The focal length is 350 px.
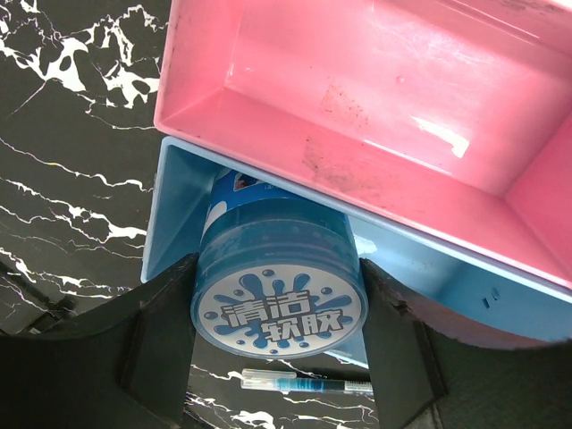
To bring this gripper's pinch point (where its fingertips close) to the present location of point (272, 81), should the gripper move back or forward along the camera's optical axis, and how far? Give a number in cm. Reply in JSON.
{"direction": "forward", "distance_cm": 2.1}

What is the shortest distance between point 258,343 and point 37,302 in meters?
0.246

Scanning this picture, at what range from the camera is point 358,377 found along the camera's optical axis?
11.0 cm

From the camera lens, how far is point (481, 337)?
66mm

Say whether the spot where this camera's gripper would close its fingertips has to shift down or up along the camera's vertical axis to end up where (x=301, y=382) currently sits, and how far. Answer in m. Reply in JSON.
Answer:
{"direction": "down", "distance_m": 0.110}

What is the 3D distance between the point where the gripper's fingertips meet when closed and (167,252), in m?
0.052

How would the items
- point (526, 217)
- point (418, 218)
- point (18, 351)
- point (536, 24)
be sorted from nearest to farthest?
1. point (18, 351)
2. point (418, 218)
3. point (536, 24)
4. point (526, 217)

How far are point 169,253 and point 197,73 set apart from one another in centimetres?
7.8

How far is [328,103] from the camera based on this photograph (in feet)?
0.564

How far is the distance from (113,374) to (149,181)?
17.7 centimetres

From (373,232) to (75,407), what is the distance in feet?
0.573

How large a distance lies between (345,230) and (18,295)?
0.954ft

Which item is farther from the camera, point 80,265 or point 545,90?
point 80,265

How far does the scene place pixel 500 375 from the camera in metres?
0.044

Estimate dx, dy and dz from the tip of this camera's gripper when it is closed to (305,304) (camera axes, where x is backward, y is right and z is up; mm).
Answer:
(33, 8, -10)

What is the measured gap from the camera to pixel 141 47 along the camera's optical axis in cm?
17.6

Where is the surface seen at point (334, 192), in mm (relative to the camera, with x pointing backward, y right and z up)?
(-120, 16, 9)

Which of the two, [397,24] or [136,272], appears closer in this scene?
[397,24]

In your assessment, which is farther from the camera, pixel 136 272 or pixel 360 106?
pixel 136 272

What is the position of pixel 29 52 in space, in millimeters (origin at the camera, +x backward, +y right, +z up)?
(-186, -139, 89)

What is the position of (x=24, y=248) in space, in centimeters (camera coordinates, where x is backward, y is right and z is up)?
(-25.5, -19.5, -2.3)

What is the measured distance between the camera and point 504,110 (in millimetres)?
164

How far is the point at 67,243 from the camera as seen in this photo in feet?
0.810

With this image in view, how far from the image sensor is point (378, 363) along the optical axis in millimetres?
88

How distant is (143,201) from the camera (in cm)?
22.1

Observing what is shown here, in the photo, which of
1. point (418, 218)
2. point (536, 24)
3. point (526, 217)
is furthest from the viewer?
point (526, 217)

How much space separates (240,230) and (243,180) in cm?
2.7
